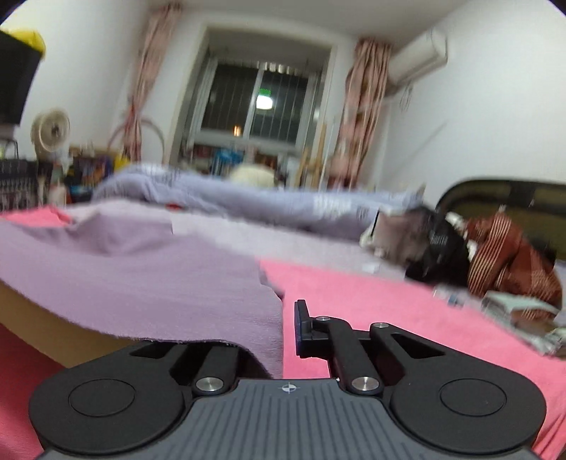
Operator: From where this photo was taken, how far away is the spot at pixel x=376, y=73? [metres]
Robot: about 2.07 meters
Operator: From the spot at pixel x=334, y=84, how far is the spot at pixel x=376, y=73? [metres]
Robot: about 0.45 meters
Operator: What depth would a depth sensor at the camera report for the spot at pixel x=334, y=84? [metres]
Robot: about 2.27 meters
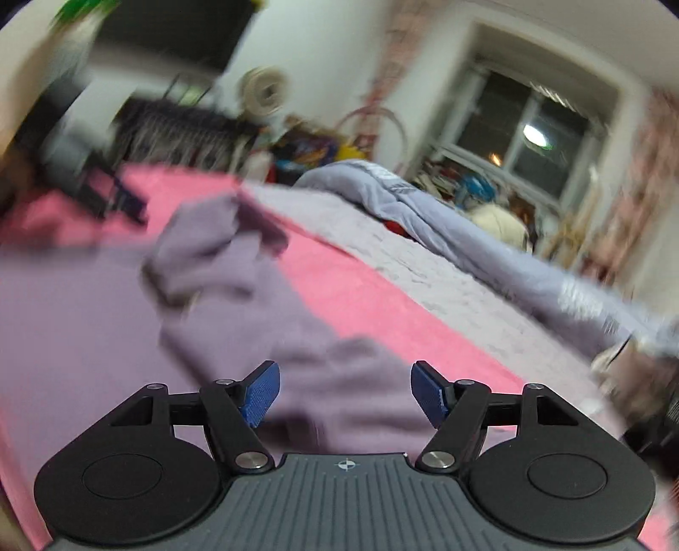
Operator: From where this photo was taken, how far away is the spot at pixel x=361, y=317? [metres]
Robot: about 0.44 meters
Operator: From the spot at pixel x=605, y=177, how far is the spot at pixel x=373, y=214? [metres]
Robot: about 2.06 meters
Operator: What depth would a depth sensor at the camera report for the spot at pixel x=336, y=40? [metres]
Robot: about 1.89 meters
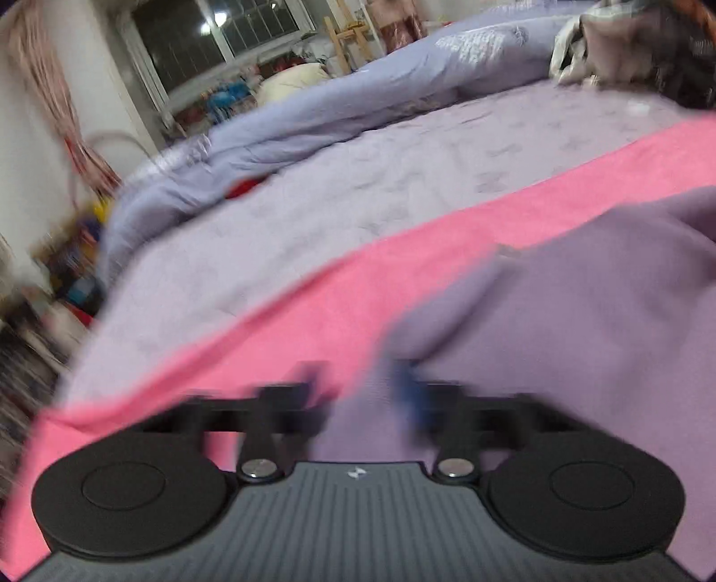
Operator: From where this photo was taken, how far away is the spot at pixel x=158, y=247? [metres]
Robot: about 0.60 meters
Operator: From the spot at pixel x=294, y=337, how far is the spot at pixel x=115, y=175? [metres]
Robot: about 2.25 meters
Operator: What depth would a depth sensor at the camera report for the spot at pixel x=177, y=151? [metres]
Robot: about 0.67 meters
